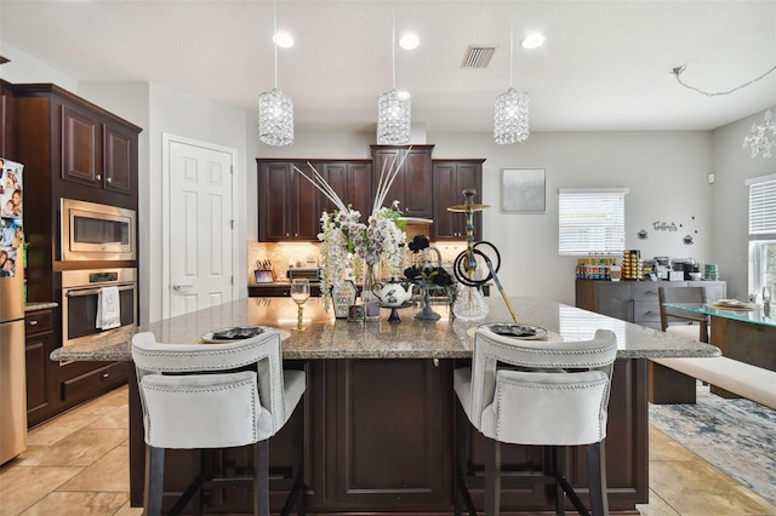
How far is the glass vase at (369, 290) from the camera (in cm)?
201.8
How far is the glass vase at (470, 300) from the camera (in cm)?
196.3
